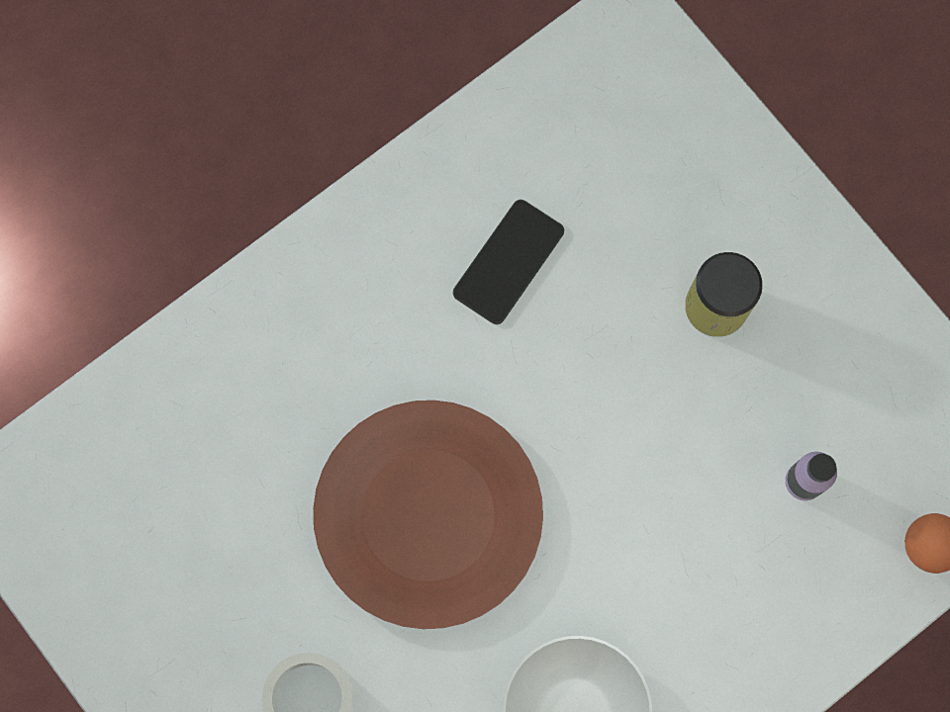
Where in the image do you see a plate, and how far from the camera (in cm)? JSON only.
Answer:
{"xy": [427, 514], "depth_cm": 207.8}

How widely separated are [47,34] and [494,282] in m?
1.315

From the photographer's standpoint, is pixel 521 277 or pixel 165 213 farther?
pixel 165 213

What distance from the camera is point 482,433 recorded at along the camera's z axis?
2.087 m

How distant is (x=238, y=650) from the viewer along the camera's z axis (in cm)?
204.9

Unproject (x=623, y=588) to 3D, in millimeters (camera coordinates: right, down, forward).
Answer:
(168, 262, 2066)

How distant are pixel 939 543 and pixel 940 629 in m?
0.955

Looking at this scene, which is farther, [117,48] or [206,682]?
[117,48]

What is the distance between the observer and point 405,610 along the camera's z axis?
2.044 meters

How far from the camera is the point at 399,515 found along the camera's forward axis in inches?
81.79

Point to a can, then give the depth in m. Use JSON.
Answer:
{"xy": [723, 294], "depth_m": 2.025}

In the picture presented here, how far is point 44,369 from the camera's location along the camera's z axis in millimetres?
2990

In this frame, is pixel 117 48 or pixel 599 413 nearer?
pixel 599 413

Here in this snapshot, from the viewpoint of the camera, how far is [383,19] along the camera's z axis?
312.1 cm

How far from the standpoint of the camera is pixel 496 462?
6.837ft

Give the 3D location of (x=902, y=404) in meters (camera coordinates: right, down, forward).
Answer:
(0.491, 0.056, 2.112)

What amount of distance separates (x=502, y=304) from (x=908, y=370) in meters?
0.476

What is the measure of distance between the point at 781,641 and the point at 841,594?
0.285ft

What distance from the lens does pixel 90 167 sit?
3.063m
